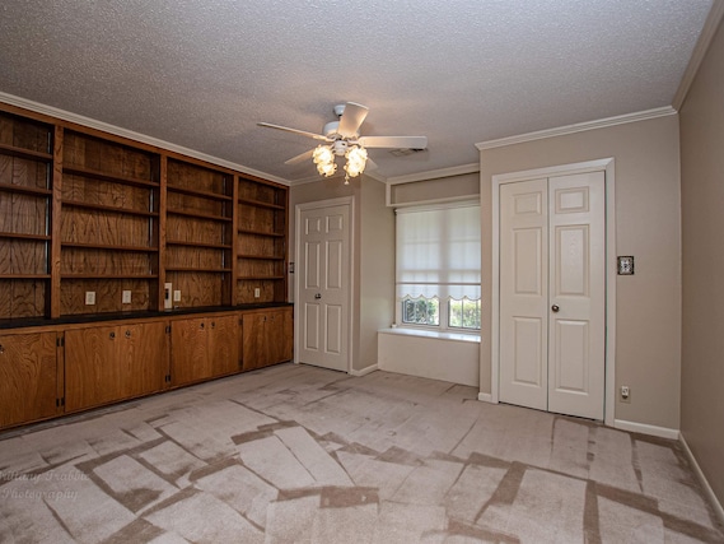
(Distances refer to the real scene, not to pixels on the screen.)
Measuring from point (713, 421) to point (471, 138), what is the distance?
266 centimetres

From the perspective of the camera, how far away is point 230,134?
140 inches

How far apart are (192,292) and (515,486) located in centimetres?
369

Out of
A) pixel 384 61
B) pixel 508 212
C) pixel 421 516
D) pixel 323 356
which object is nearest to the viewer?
pixel 421 516

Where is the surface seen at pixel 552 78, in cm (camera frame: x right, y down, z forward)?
(125, -127, 260)

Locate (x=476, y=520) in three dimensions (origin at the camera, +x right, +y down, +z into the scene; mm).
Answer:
(567, 1237, 1953)

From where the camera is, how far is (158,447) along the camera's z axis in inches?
101

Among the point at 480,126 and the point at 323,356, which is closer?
the point at 480,126

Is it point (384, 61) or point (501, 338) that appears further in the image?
point (501, 338)

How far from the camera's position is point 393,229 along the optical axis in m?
5.34

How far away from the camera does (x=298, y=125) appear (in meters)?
3.28

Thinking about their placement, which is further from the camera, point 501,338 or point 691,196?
point 501,338

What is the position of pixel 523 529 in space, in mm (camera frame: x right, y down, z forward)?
(776, 1241, 1901)

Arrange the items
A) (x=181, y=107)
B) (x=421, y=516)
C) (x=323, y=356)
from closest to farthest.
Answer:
(x=421, y=516)
(x=181, y=107)
(x=323, y=356)

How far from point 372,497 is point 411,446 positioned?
0.68 metres

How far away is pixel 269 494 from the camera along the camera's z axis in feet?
6.88

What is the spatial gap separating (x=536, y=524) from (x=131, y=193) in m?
4.21

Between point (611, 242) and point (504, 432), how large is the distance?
1736mm

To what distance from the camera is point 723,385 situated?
2074 mm

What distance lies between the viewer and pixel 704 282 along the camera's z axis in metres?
2.41

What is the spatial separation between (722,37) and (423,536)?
2877mm

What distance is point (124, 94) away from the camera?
2.78 metres

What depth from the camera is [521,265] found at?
3604mm
